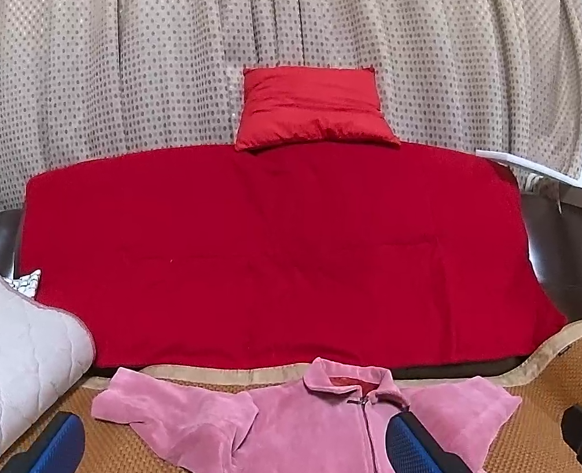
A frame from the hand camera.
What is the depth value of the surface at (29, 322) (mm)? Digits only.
520

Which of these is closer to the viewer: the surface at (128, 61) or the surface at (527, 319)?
surface at (527, 319)

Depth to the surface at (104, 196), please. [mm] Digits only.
815

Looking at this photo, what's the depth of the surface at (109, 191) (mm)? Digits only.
819

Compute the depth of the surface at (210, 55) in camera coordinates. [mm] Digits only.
986

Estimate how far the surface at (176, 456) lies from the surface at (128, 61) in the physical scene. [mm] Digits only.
1120

